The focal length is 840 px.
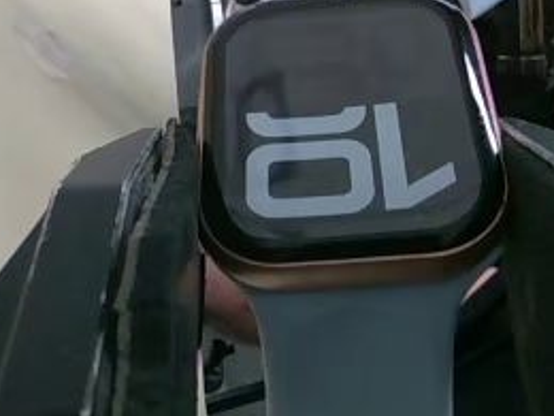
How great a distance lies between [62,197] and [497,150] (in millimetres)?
48

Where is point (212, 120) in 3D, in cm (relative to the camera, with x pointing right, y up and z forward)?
(-0.8, 1.1, 10.4)

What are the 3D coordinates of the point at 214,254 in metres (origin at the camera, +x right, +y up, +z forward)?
(-0.007, -0.005, 0.095)

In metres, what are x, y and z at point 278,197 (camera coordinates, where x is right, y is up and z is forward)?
(0.000, 0.001, 0.094)

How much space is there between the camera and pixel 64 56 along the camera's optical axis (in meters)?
0.34

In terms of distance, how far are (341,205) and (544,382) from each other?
27 mm

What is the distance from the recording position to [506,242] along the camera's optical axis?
0.09m

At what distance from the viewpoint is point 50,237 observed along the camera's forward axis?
7.4 centimetres

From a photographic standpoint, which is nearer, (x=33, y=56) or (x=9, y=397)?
(x=9, y=397)

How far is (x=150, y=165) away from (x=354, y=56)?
3.1 centimetres

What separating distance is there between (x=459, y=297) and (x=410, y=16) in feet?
0.12

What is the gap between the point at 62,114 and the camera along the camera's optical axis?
0.31m

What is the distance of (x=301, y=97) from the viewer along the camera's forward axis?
0.10 m

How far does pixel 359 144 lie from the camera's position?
97mm

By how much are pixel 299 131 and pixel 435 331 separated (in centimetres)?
2.7

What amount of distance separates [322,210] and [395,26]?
3.0 centimetres

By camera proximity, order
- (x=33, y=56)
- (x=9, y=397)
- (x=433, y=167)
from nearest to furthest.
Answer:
1. (x=9, y=397)
2. (x=433, y=167)
3. (x=33, y=56)

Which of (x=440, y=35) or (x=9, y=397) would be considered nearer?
(x=9, y=397)

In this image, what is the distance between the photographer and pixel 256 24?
11.2 centimetres

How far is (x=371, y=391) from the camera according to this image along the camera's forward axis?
0.10 meters

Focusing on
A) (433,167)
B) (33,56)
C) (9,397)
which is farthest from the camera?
(33,56)

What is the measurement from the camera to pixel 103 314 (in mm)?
65

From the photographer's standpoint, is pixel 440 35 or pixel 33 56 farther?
pixel 33 56
